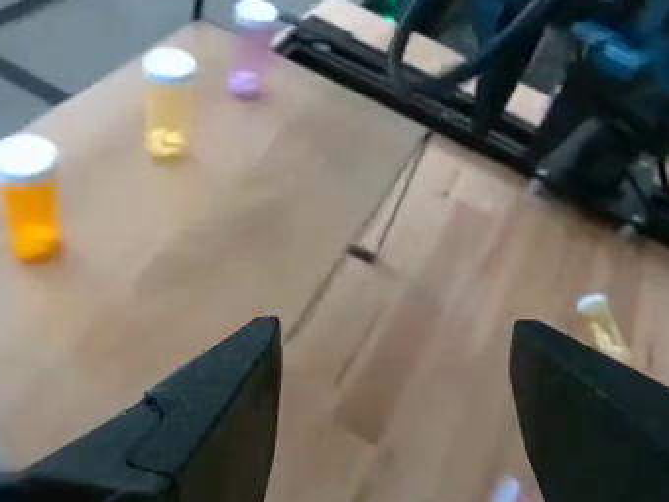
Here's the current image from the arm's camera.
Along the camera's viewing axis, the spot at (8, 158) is 10.7 inches out.
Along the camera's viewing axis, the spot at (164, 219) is 13.7 inches out.
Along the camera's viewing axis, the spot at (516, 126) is 28.7 inches out.
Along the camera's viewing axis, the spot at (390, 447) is 17.9 inches out.
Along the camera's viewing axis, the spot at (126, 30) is 86.2 inches out.
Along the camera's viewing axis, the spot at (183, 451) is 2.5 inches out.
